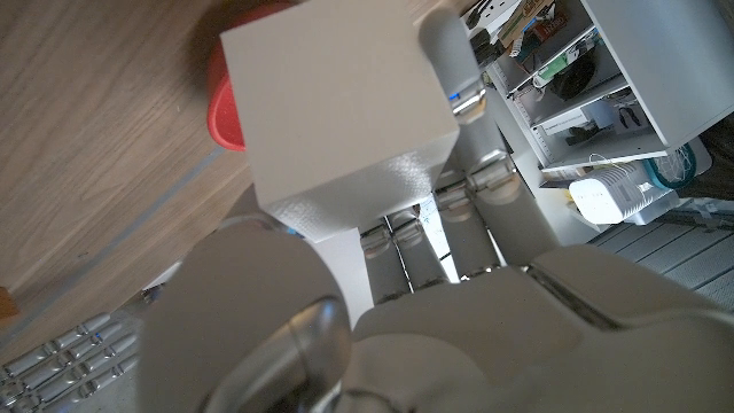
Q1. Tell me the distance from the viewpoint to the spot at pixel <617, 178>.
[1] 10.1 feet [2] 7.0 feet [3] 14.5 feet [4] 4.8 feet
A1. 4

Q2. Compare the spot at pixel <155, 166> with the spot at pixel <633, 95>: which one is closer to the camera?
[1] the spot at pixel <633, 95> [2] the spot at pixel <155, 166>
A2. 2

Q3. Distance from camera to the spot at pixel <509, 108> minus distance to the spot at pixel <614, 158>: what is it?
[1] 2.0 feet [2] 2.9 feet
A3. 1

